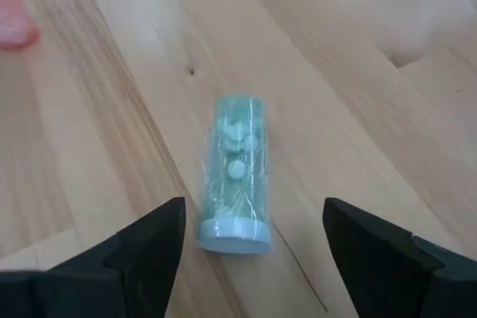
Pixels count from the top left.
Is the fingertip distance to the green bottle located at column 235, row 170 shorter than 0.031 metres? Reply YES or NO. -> YES
